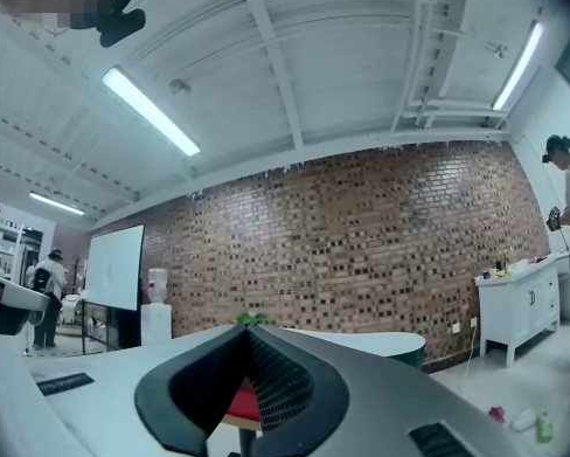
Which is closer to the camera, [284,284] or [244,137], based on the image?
[284,284]

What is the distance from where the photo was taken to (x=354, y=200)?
2304 millimetres

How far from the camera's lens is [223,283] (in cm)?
225.2

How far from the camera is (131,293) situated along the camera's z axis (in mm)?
1462

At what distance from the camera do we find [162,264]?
8.286 feet

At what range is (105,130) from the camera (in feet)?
5.308

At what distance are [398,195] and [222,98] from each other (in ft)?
8.604

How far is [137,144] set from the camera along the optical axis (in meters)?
2.128

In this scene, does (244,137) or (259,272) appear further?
(244,137)

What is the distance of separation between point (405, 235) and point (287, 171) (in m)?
1.811

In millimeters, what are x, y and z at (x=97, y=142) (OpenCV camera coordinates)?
(-2970, -1520, 1704)

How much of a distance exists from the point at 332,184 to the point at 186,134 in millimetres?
2028

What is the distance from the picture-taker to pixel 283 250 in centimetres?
225.3

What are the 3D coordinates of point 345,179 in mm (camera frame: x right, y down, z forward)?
(843, -672, 2427)

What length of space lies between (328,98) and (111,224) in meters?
5.506

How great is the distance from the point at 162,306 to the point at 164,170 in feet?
8.550

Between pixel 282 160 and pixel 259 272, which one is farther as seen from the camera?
pixel 282 160

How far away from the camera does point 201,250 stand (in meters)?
2.471

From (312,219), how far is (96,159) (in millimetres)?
3987

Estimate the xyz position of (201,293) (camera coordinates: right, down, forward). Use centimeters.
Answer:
(-118.5, 96.4, 225.6)

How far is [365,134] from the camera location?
264.3 cm
